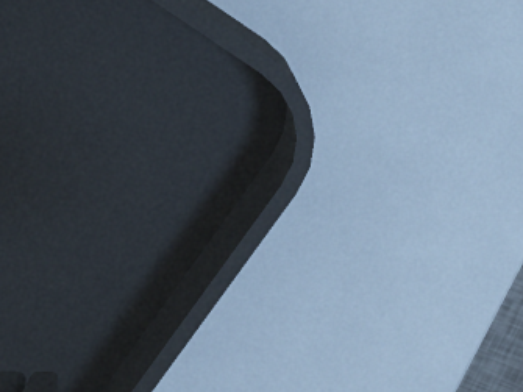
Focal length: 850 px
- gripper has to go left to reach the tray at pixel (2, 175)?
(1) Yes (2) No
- (1) Yes
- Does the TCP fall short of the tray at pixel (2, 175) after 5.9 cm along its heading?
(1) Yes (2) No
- (1) Yes
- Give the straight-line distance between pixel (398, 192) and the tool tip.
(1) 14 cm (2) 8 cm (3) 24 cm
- (1) 14 cm
